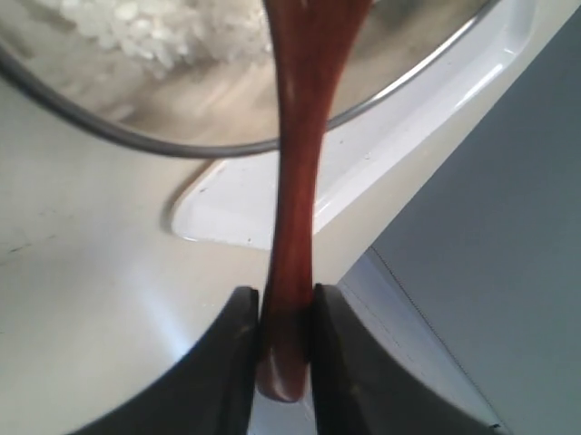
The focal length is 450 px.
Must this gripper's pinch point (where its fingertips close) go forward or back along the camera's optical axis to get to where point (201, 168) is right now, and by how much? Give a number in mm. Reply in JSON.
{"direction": "forward", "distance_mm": 99}

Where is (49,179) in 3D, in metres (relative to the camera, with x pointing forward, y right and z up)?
(0.165, -0.087, 0.007)

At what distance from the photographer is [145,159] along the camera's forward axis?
190mm

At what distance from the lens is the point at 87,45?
0.08 m

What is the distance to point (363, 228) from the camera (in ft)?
1.76

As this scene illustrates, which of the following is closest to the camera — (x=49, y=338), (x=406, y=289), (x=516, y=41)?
(x=49, y=338)

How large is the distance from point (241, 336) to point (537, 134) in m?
0.74

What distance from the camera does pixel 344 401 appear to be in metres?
0.07

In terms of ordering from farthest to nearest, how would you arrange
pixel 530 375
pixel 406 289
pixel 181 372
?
1. pixel 406 289
2. pixel 530 375
3. pixel 181 372

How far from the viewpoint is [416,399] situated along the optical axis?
0.228 ft

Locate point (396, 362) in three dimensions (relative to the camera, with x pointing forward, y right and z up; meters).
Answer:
(0.082, 0.019, -0.030)

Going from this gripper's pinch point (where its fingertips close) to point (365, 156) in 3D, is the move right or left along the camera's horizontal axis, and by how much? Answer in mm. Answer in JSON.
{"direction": "right", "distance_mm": 59}

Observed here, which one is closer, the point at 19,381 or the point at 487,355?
the point at 19,381

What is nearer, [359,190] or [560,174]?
[359,190]

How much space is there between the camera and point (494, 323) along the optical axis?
85.4cm

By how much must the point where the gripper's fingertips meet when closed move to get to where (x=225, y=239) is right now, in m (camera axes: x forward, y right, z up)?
(0.162, -0.040, 0.007)

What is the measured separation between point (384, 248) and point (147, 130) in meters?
0.97

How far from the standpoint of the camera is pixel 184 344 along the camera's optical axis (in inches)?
17.74

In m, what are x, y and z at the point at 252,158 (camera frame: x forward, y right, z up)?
(0.239, -0.020, 0.022)

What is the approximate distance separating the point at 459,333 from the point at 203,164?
85.5 cm

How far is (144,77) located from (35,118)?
2.70 inches

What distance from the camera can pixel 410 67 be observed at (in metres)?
0.12

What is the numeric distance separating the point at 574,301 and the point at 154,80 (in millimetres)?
822

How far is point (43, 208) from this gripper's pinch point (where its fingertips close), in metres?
0.11

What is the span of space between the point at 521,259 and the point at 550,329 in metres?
0.13

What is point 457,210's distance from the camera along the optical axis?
84.4cm

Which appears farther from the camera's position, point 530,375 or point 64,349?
point 530,375
